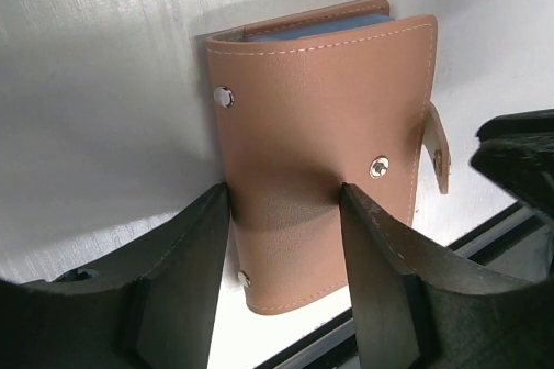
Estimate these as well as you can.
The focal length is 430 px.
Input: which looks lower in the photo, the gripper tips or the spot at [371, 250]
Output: the spot at [371, 250]
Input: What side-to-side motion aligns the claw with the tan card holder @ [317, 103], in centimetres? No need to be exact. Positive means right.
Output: +1
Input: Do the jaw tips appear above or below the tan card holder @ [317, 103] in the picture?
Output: below
